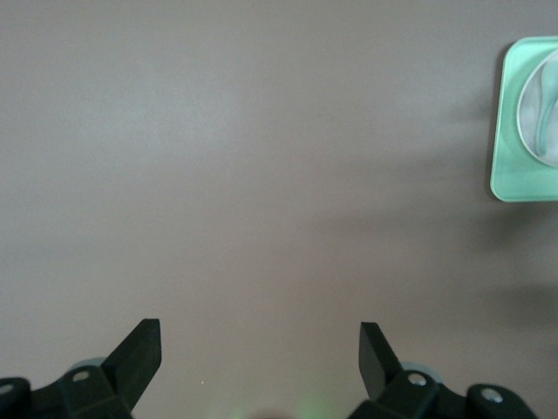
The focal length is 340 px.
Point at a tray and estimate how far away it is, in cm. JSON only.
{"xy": [514, 175], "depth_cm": 58.4}
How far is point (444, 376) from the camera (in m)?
0.674
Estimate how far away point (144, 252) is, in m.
0.629
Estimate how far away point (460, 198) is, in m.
0.602
